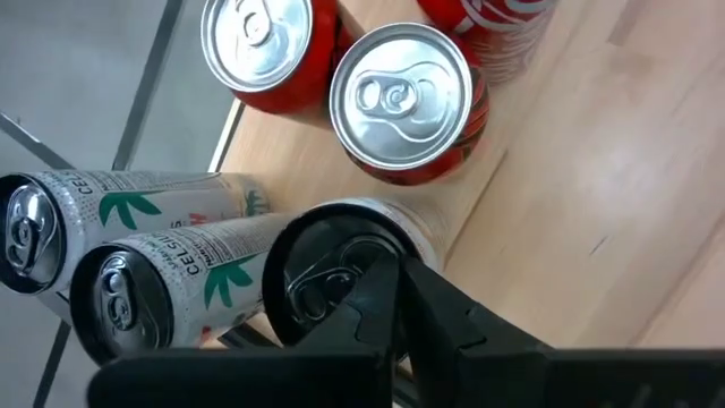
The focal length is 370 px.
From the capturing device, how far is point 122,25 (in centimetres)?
144.3

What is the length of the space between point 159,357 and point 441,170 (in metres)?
0.122

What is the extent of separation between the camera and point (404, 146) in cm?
13.6

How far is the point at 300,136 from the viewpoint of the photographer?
284 millimetres

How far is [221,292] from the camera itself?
157mm

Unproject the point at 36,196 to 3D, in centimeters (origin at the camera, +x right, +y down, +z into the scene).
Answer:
(-14.1, -0.5, 15.6)

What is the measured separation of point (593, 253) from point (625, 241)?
2.3cm

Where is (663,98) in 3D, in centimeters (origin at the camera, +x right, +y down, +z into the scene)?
(20.3, -7.4, 24.7)

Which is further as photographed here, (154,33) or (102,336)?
(154,33)

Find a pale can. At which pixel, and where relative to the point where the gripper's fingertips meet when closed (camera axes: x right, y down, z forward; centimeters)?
[357, 243], offset (-1.3, -0.7, 1.2)

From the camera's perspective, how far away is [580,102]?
10.34 inches

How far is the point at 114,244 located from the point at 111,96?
171.7 cm

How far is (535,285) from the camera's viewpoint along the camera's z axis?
28.2 cm

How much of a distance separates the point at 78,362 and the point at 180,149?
1191mm

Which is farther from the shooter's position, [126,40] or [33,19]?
[33,19]

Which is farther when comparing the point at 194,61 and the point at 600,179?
the point at 194,61

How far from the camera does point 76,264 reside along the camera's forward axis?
6.00 inches

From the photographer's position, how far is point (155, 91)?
4.665 ft
